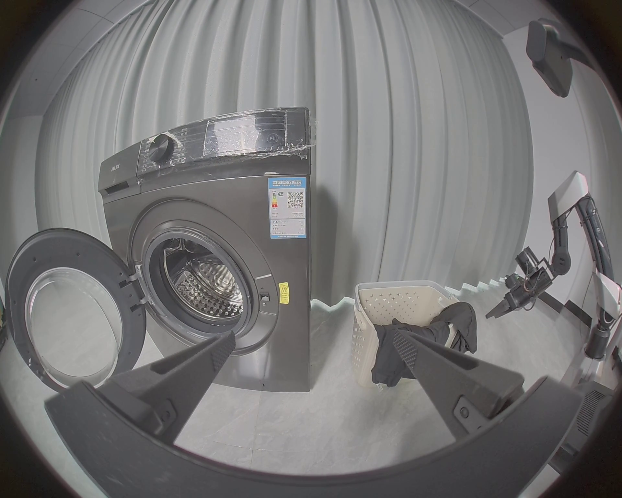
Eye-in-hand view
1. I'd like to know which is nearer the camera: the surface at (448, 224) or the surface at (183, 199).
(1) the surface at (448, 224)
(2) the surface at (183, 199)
2
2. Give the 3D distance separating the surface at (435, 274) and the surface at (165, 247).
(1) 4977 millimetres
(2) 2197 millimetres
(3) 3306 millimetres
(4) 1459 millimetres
4
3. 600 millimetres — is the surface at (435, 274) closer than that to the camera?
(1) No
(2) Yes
1
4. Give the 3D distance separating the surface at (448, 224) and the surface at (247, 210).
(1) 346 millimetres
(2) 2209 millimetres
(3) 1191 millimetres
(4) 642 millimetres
3
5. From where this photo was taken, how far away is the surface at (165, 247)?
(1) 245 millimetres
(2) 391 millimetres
2
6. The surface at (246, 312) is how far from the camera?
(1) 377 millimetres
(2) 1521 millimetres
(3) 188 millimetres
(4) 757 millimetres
1
